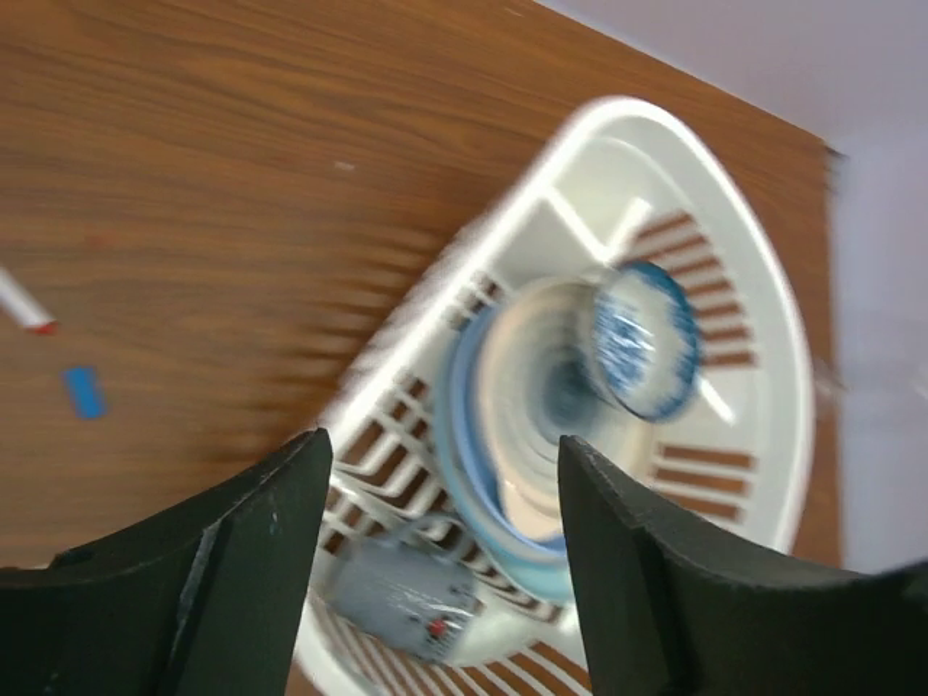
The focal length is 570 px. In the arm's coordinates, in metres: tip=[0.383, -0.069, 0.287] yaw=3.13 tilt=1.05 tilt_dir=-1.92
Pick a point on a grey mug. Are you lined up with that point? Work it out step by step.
Grey mug: pixel (408, 595)
Where the gripper would land, going straight down: (256, 428)
Offset right in the picture ≈ 0.085 m
Offset up in the picture ≈ -0.105 m
Picture right, in the arm's axes = (cos(yaw), sin(yaw)) = (cos(3.13), sin(3.13)) = (-1.000, 0.012)
Picture up, in the arm's axes = (-sin(yaw), cos(yaw)) = (-0.012, -1.000)
Move = offset right * picture right + offset up * picture up = 0.085 * (-1.000, 0.012) + (-0.105) * (-0.012, -1.000) = (-0.084, 0.106) m
Goal = tip + move = (0.383, -0.069) + (-0.084, 0.106) = (0.299, 0.037) m
Distance to move = sqrt((-0.084)^2 + 0.106^2) = 0.135 m
Lined up (within 0.02 m)? 0.135 >= 0.02, so no
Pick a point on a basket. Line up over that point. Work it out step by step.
Basket: pixel (624, 187)
Where the gripper would land, going straight down: (256, 428)
Offset right in the picture ≈ 0.239 m
Offset up in the picture ≈ 0.182 m
Picture right, in the arm's axes = (cos(yaw), sin(yaw)) = (cos(3.13), sin(3.13)) = (-1.000, 0.012)
Picture up, in the arm's axes = (-sin(yaw), cos(yaw)) = (-0.012, -1.000)
Move = offset right * picture right + offset up * picture up = 0.239 * (-1.000, 0.012) + 0.182 * (-0.012, -1.000) = (-0.241, -0.179) m
Goal = tip + move = (0.383, -0.069) + (-0.241, -0.179) = (0.142, -0.248) m
Distance to move = sqrt((-0.241)^2 + (-0.179)^2) = 0.300 m
Lined up before moving (within 0.02 m)? 0.300 >= 0.02, so no
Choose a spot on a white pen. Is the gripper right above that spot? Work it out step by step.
White pen: pixel (31, 315)
Where the gripper would land, going straight down: (256, 428)
Offset right in the picture ≈ -0.127 m
Offset up in the picture ≈ 0.065 m
Picture right, in the arm's axes = (cos(yaw), sin(yaw)) = (cos(3.13), sin(3.13)) = (-1.000, 0.012)
Picture up, in the arm's axes = (-sin(yaw), cos(yaw)) = (-0.012, -1.000)
Move = offset right * picture right + offset up * picture up = -0.127 * (-1.000, 0.012) + 0.065 * (-0.012, -1.000) = (0.126, -0.067) m
Goal = tip + move = (0.383, -0.069) + (0.126, -0.067) = (0.509, -0.136) m
Distance to move = sqrt(0.126^2 + (-0.067)^2) = 0.143 m
Lined up (within 0.02 m)? 0.143 >= 0.02, so no
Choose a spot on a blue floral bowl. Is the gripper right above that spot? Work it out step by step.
Blue floral bowl: pixel (640, 332)
Where the gripper would land, going straight down: (256, 428)
Offset right in the picture ≈ 0.284 m
Offset up in the picture ≈ 0.077 m
Picture right, in the arm's axes = (cos(yaw), sin(yaw)) = (cos(3.13), sin(3.13)) = (-1.000, 0.012)
Picture up, in the arm's axes = (-sin(yaw), cos(yaw)) = (-0.012, -1.000)
Move = offset right * picture right + offset up * picture up = 0.284 * (-1.000, 0.012) + 0.077 * (-0.012, -1.000) = (-0.285, -0.074) m
Goal = tip + move = (0.383, -0.069) + (-0.285, -0.074) = (0.098, -0.143) m
Distance to move = sqrt((-0.285)^2 + (-0.074)^2) = 0.294 m
Lined up (within 0.02 m)? 0.294 >= 0.02, so no
